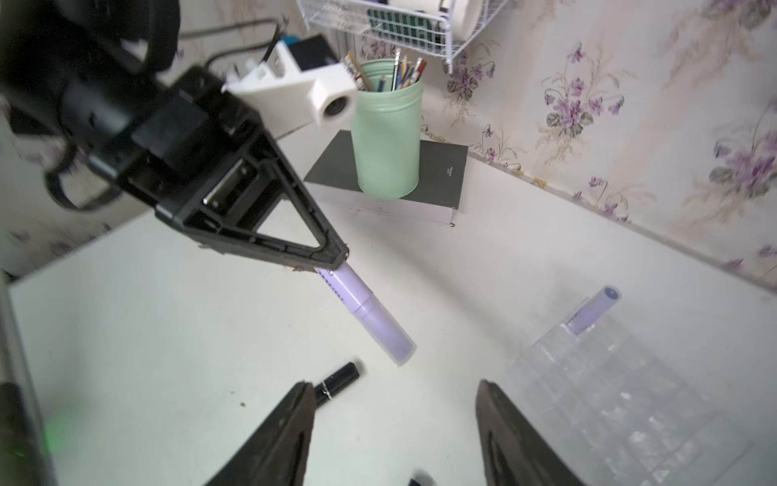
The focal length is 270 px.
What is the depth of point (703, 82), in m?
0.351
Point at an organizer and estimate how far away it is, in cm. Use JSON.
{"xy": [622, 391], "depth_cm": 30.6}
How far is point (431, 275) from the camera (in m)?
0.402
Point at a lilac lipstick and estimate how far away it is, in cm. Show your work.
Position in the image: (369, 314)
Opposite edges: (335, 271), (408, 358)
Apparent span = √((408 - 335)² + (358 - 271)²) = 114 px
Physical span ≈ 6.4 cm
Depth = focal length × physical span / apparent span = 270 × 6.4 / 114 = 15.2 cm
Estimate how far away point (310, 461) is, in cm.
27.3
